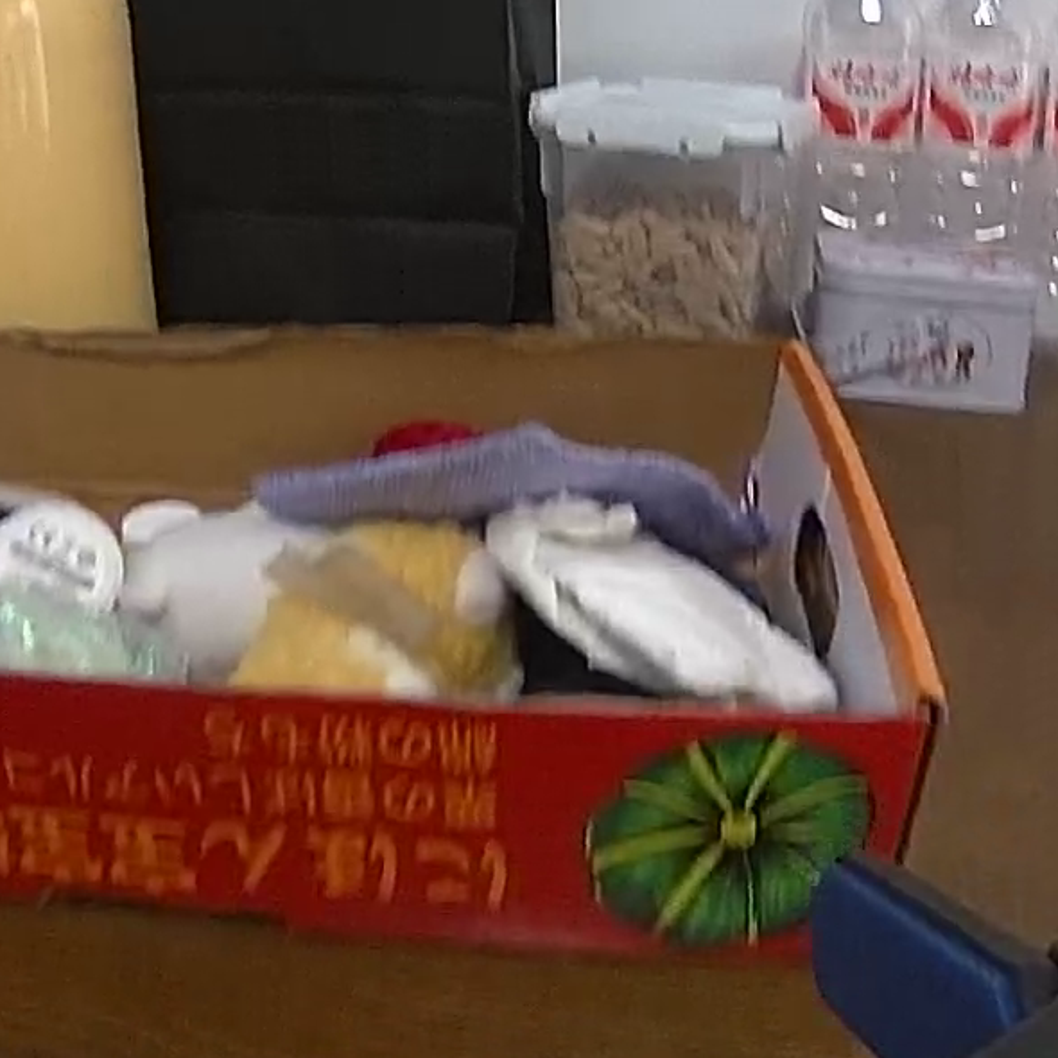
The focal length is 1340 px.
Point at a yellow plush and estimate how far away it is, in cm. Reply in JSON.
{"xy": [397, 607], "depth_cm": 31.2}
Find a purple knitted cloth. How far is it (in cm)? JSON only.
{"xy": [685, 508], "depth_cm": 37.5}
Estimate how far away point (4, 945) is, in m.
0.292
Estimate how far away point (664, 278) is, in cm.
59.5
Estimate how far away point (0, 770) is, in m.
0.282
